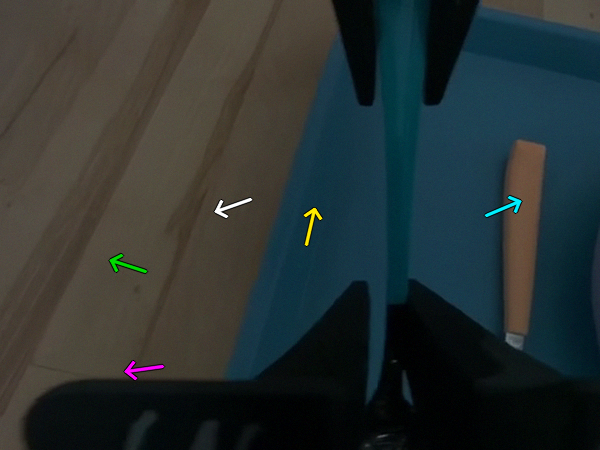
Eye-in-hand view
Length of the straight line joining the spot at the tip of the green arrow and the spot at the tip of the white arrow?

Approx. 0.053 m

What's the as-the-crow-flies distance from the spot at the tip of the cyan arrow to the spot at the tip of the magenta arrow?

Approx. 0.201 m

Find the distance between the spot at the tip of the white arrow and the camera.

Approx. 0.210 m

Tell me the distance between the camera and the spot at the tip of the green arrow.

Approx. 0.200 m

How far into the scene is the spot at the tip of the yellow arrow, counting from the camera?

Approx. 0.198 m

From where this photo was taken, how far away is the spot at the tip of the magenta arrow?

Approx. 0.179 m

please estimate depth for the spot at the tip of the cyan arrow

Approx. 0.197 m

